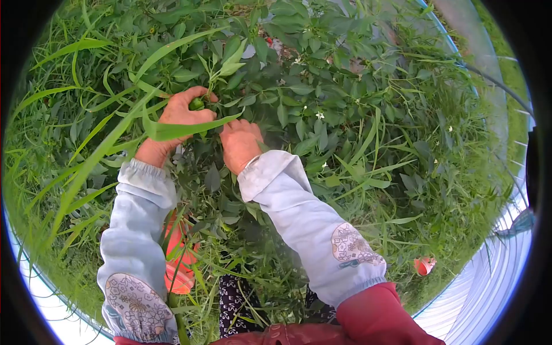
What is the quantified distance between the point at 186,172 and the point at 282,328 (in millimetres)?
372

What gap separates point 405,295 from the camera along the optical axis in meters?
1.507

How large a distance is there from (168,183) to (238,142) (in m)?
0.134

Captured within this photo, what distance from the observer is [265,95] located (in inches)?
12.67

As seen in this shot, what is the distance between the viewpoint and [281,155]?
0.289 meters

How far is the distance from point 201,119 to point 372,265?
0.313 meters

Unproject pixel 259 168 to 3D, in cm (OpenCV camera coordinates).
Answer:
(-1.8, -0.5, 26.7)

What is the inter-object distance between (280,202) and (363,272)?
155 mm

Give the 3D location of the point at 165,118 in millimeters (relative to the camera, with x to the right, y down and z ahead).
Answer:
(-152, -76, 215)

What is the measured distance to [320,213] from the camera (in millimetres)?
247

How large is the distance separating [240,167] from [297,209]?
0.377 feet

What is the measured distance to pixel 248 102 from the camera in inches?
12.24

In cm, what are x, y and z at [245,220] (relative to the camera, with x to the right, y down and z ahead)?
(-7.3, 14.0, 48.8)

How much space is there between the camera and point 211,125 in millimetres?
147

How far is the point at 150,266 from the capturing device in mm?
153

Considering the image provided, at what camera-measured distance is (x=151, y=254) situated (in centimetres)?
16.3

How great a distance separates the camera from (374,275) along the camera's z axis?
0.172 metres
